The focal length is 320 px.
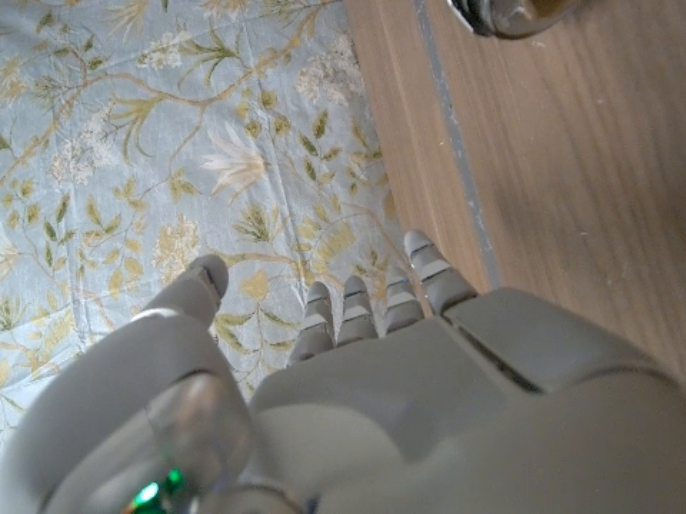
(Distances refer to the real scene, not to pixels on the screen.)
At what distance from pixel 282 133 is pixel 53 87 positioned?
43.5 cm

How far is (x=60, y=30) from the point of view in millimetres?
560

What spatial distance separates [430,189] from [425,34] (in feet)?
0.42

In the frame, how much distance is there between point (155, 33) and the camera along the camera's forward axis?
1.792 ft

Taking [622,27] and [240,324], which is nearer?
[622,27]

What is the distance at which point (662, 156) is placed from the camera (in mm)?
122

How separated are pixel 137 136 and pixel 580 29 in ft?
1.86

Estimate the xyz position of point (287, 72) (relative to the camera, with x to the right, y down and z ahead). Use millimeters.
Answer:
(-95, -283, 530)

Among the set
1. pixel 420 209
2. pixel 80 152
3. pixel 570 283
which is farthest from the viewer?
pixel 80 152

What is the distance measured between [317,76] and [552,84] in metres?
0.45

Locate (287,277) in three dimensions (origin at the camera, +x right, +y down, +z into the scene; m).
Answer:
(-0.084, 0.029, 0.465)

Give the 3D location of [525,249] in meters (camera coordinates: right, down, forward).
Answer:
(0.110, -0.004, 0.210)

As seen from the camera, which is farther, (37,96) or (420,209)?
(37,96)

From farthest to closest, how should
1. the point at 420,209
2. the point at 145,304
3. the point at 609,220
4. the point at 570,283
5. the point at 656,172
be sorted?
the point at 145,304 > the point at 420,209 > the point at 570,283 > the point at 609,220 > the point at 656,172

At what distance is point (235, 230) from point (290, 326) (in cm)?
15.7

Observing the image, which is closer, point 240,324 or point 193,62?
point 240,324

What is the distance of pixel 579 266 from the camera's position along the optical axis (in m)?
0.17

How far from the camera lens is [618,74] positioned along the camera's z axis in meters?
0.13

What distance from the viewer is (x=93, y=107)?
0.51m

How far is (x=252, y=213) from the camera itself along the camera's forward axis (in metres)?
0.47

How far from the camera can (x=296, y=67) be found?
1.749 ft

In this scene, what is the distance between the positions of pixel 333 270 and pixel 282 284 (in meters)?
0.08

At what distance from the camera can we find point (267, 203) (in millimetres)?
481
